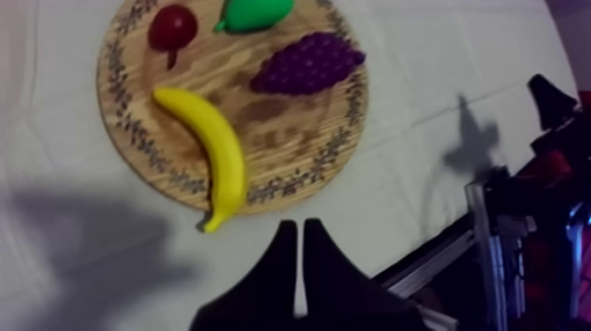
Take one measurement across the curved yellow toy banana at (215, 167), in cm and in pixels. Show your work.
Physical size ≈ 14.0 cm
Edges: (185, 90), (233, 214)
Size in the image = √((233 - 185)² + (214 - 90)²) = 133 px
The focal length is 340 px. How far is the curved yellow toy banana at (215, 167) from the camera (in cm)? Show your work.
Distance = focal length · physical size / size in the image = 340 · 14.0 / 133 = 35.8 cm
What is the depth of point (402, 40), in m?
0.49
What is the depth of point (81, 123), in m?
0.32
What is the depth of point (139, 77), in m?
0.34
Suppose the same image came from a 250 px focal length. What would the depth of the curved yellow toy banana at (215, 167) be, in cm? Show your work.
Distance = focal length · physical size / size in the image = 250 · 14.0 / 133 = 26.3 cm
